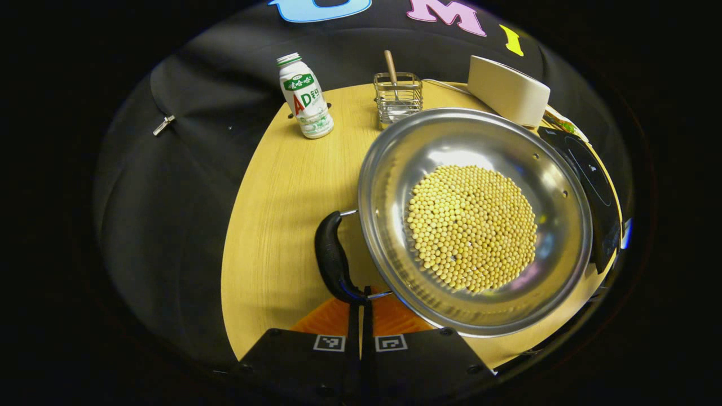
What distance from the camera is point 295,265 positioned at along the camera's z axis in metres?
0.190

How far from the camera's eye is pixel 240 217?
0.231 metres

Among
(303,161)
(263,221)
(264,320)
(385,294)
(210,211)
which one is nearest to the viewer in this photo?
(385,294)

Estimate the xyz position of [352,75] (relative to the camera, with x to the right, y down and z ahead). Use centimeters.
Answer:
(-4.0, -50.9, 46.5)

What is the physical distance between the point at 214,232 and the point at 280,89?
633 mm

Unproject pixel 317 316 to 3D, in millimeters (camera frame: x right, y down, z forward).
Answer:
(-29, 77, 91)

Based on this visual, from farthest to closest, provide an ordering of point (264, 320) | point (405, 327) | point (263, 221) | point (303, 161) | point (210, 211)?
point (210, 211) > point (303, 161) > point (263, 221) > point (264, 320) > point (405, 327)

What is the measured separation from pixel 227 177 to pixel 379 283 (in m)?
0.714

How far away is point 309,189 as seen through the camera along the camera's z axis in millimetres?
246

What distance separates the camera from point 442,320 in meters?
0.086

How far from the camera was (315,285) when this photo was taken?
0.176 metres

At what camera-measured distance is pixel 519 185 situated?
0.189 meters

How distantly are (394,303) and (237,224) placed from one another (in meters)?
0.246

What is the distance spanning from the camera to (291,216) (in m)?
0.225

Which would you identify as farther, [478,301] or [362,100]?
[362,100]

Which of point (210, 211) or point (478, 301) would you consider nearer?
point (478, 301)

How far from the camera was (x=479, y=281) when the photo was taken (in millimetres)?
143

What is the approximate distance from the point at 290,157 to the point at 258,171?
0.218 ft

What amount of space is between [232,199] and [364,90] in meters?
0.661

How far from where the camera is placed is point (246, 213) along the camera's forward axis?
233 millimetres

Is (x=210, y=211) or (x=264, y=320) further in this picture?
(x=210, y=211)

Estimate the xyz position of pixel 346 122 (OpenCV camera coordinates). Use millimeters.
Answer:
(-36, -192, 328)

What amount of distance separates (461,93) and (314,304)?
2.095 ft
